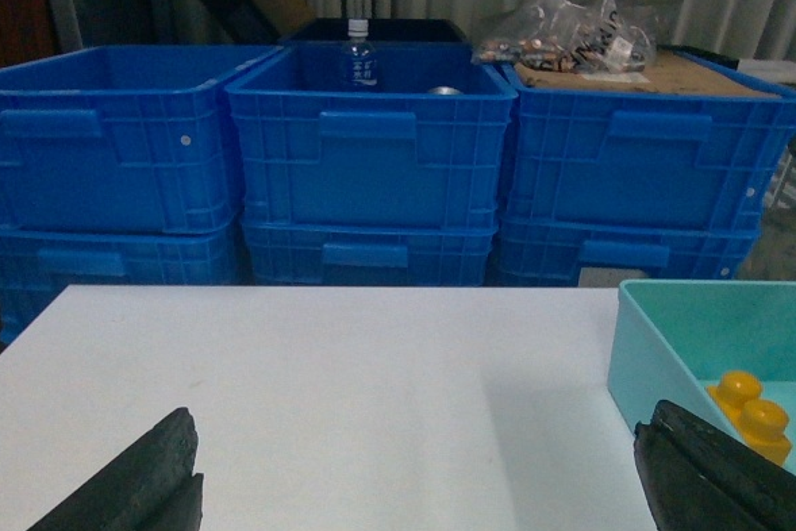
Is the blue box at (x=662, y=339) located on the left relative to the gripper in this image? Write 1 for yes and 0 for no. 0
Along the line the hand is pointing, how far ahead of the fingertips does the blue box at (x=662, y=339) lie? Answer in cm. 22.7cm
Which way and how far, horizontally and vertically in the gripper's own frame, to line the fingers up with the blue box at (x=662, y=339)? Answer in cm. right by 18.8cm, down by 14.7cm
